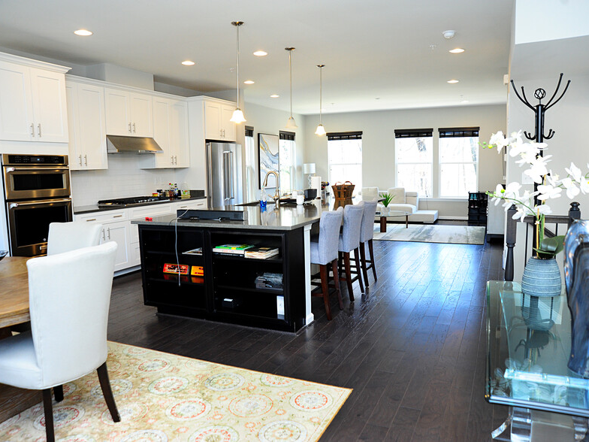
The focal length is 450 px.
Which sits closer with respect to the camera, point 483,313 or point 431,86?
point 483,313

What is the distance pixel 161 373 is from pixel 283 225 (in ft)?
4.30

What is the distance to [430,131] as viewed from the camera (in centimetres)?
1113

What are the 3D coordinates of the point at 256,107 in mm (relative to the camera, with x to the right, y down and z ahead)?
(-815, -2450, 9654)

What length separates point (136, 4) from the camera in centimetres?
369

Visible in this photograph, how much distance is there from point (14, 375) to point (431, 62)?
573 centimetres

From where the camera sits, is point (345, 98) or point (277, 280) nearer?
point (277, 280)

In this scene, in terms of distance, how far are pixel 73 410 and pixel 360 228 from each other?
116 inches

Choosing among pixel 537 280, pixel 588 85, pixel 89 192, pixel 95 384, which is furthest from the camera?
pixel 89 192

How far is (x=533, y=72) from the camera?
398cm

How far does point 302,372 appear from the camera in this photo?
2904mm

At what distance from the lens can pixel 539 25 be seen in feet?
9.70

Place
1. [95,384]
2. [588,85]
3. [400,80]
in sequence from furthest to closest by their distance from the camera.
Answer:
[400,80], [588,85], [95,384]

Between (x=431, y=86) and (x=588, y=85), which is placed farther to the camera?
(x=431, y=86)

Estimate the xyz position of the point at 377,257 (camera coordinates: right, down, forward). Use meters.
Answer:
(1.22, 0.53, 6.55)

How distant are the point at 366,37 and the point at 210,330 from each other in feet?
11.1

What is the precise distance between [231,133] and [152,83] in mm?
1517

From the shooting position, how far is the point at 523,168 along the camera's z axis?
15.4 ft

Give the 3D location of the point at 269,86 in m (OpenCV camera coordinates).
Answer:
(-0.42, -2.26, 7.50)

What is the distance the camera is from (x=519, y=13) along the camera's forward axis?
9.78 ft

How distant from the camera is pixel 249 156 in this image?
944cm

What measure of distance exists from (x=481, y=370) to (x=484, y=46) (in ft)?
12.9

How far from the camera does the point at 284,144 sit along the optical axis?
1110 cm
